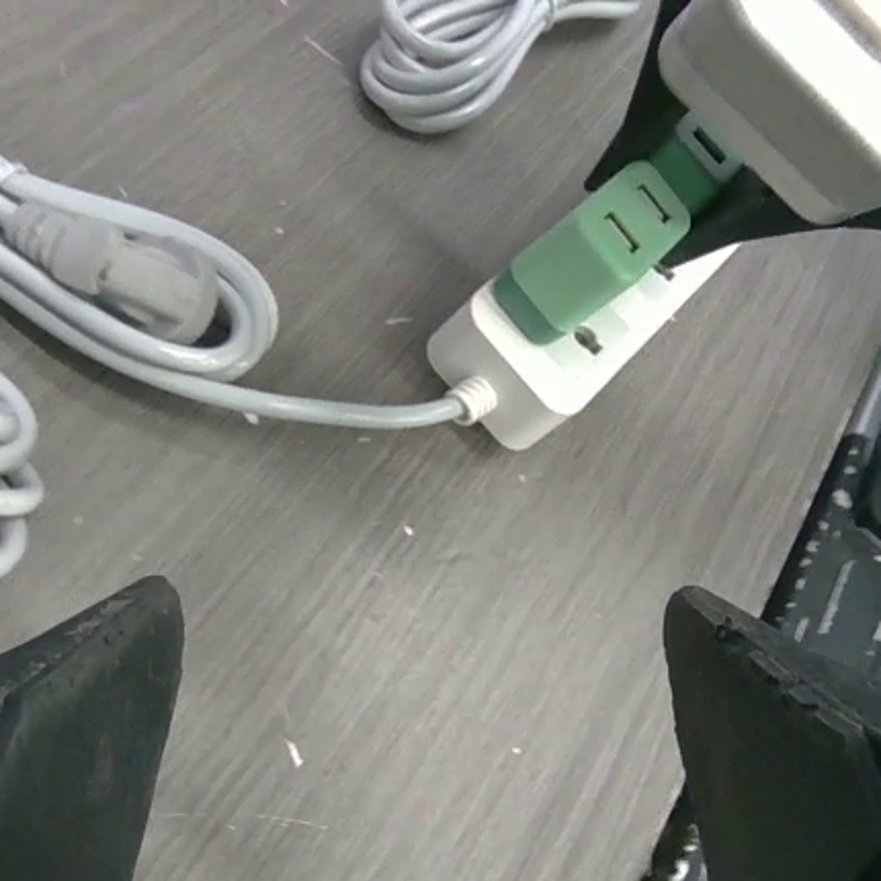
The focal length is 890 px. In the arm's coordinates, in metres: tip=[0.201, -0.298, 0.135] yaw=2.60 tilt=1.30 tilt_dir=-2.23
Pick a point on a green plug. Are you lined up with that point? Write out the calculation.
Green plug: pixel (613, 236)
Going straight down, the gripper lands at: (260, 711)
Error right in the picture ≈ 0.068 m
Error up in the picture ≈ 0.122 m
Picture right, in the arm's axes = (cos(yaw), sin(yaw)) = (cos(2.60), sin(2.60)) = (-0.857, 0.516)
Picture up, in the arm's axes = (-sin(yaw), cos(yaw)) = (-0.516, -0.857)
Move = error right · picture right + error up · picture up = 0.068 · (-0.857, 0.516) + 0.122 · (-0.516, -0.857) = (-0.121, -0.069) m
New position = tip + move = (0.201, -0.298) + (-0.121, -0.069) = (0.080, -0.367) m
Distance to move = √((-0.121)² + (-0.069)²) = 0.139 m
Lined up (within 0.02 m)? 0.139 ≥ 0.02, so no
